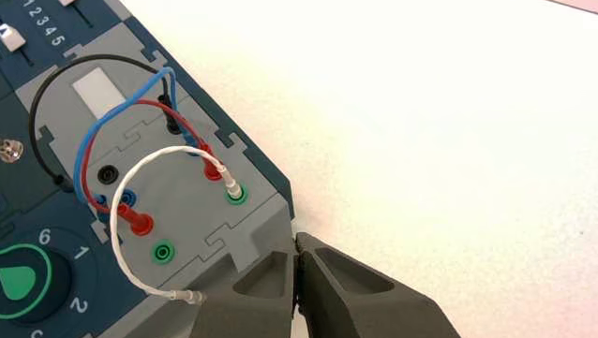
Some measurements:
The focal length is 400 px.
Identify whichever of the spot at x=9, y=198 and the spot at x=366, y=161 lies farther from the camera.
The spot at x=366, y=161 sits farther back.

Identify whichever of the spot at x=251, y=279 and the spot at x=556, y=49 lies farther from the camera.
The spot at x=556, y=49 sits farther back.

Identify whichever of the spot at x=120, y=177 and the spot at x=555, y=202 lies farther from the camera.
The spot at x=555, y=202 sits farther back.

